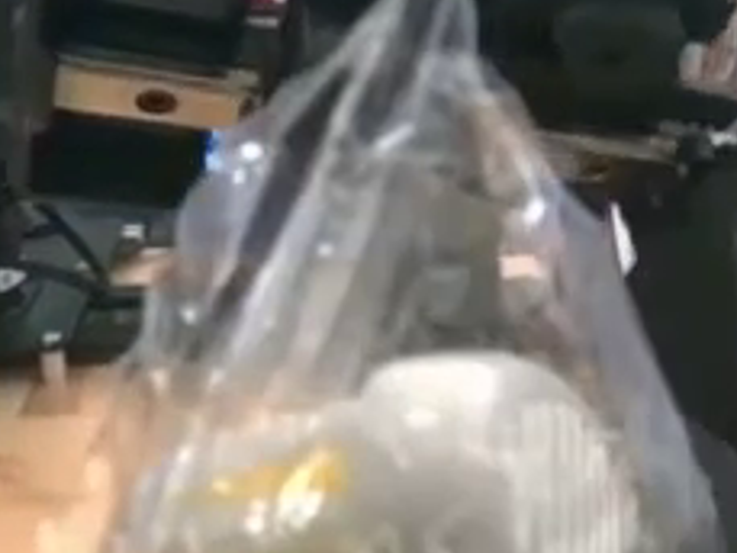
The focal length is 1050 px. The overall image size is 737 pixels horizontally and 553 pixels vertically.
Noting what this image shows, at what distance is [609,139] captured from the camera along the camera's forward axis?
199 mm

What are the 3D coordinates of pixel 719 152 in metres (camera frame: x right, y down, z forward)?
(0.070, -0.025, 0.201)

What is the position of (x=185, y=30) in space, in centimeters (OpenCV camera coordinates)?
(-2.9, -4.0, 17.8)

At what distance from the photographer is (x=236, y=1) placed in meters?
0.172

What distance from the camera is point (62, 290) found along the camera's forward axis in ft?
2.089

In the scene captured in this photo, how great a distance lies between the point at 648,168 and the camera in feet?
0.663

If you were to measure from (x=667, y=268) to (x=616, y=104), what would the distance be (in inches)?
1.37

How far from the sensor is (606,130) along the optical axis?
19.9 centimetres

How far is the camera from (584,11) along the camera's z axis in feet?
0.605

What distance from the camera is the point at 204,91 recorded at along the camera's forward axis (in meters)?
0.178

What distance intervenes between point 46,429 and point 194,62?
412 mm

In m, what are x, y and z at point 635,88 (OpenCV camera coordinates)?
(0.051, -0.036, 0.193)

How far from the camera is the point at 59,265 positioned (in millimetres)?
640

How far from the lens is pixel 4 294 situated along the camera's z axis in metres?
0.613
